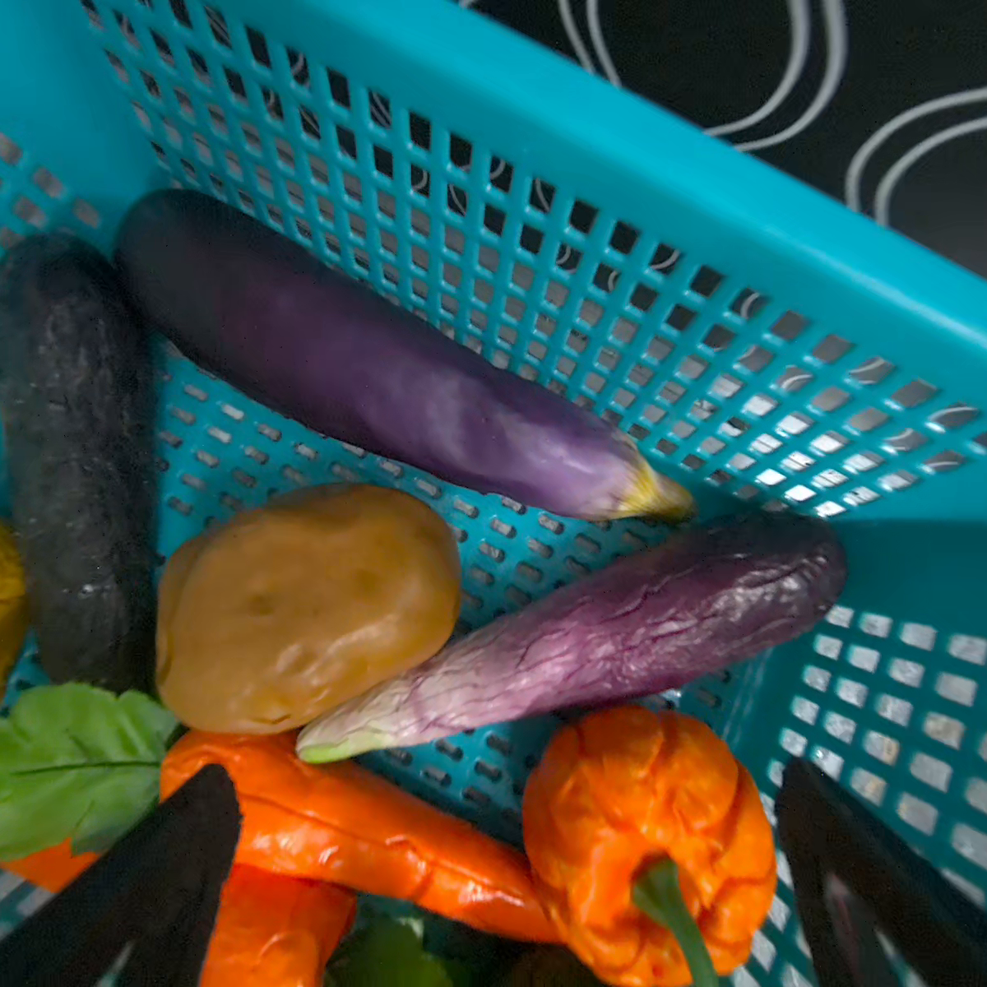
- Ignoring the half of the frame that the bumpy orange pepper located at (644, 813) is missing from, which half remains to look at, right or left?
= right
- From the camera's view, the space between the orange carrot and the bumpy orange pepper located at (644, 813) lies on which side of the bumpy orange pepper located at (644, 813), right or left?
= left
- If you cut the photo vertically between the orange carrot and the wrinkled purple eggplant located at (600, 632), would the wrinkled purple eggplant located at (600, 632) be on the right-hand piece?
= yes
- After rotating the image 180 degrees, would the smooth purple eggplant located at (362, 359) be shown lower than the brown potato?
= yes
- A vertical line sweeps across the photo from right to left. Which does it reach last, the wrinkled purple eggplant located at (600, 632) or the brown potato?
= the brown potato
- If the photo is rotated 90 degrees clockwise, which ends up farther left: the orange carrot or the wrinkled purple eggplant located at (600, 632)?
= the orange carrot
